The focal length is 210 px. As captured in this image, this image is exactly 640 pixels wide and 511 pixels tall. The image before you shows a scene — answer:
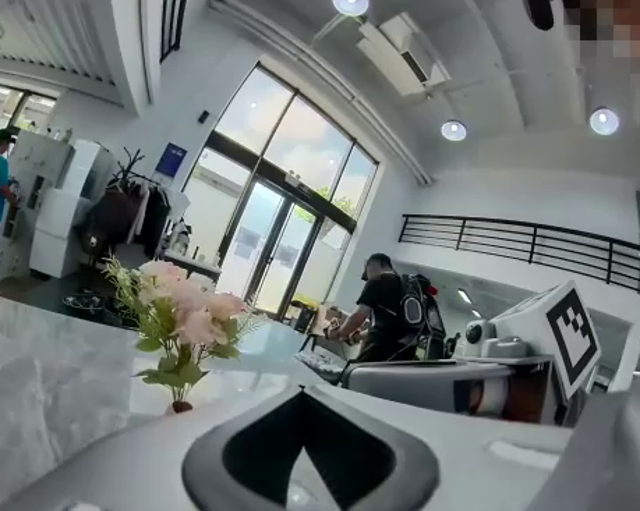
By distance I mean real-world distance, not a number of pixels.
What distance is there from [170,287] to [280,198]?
3893 mm

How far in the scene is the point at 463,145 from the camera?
4764 millimetres

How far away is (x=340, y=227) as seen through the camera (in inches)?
185.86

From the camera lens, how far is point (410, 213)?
543.7cm

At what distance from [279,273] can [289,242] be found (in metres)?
0.629

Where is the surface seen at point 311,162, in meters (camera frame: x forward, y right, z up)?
(4.147, -0.147, 1.888)

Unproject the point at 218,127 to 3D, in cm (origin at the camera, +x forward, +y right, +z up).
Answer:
(306.8, -163.0, 219.1)

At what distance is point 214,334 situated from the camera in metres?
0.218

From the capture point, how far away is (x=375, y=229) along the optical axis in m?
4.982

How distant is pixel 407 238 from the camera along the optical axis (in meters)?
5.245

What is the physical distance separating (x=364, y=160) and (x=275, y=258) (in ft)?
10.557

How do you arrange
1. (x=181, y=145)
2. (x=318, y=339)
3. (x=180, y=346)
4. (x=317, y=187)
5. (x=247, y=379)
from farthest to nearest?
1. (x=317, y=187)
2. (x=181, y=145)
3. (x=318, y=339)
4. (x=247, y=379)
5. (x=180, y=346)

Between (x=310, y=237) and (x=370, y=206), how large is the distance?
162.0 centimetres

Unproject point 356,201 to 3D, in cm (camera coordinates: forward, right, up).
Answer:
(493.8, 85.1, 127.8)

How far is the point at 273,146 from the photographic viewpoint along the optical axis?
3673mm

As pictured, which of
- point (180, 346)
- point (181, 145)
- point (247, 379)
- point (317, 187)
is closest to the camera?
point (180, 346)

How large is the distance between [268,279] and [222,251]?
1.023 m

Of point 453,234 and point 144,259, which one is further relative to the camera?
point 453,234

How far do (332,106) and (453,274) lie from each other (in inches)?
170.48

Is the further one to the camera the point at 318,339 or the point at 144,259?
the point at 144,259

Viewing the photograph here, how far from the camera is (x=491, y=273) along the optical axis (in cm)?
353.5

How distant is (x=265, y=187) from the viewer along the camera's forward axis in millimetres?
3711

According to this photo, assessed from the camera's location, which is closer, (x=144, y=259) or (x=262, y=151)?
(x=144, y=259)
